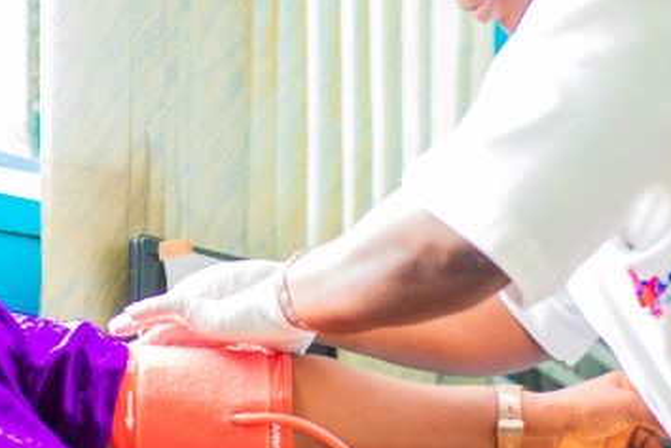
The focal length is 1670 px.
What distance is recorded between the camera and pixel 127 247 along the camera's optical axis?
2.08 meters

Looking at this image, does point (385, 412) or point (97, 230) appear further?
point (97, 230)

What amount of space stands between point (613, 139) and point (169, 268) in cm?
86

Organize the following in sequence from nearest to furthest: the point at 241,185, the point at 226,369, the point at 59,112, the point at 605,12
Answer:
1. the point at 605,12
2. the point at 226,369
3. the point at 59,112
4. the point at 241,185

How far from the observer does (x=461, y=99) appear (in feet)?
8.50

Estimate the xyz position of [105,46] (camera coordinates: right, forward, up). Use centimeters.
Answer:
(-29, 207, 22)

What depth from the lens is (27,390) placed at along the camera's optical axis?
1.50 metres

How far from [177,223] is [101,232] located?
18 cm

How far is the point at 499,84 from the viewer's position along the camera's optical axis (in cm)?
134

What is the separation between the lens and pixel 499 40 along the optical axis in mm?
3034

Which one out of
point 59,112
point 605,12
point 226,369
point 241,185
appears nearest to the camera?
point 605,12

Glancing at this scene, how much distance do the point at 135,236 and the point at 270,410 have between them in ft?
1.76

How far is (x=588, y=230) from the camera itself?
1.29 metres

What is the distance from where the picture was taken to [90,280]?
6.53ft

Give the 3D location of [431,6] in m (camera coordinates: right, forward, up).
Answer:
(0.15, 2.61, 0.34)

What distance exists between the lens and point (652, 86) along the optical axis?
4.23 ft

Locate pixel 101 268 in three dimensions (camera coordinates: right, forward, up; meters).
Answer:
(-0.28, 2.02, -0.05)

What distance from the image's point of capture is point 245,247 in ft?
7.73

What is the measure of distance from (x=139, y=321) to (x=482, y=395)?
35 centimetres

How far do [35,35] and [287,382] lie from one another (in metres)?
0.86

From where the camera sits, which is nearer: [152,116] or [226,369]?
[226,369]

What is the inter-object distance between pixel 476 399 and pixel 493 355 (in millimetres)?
129
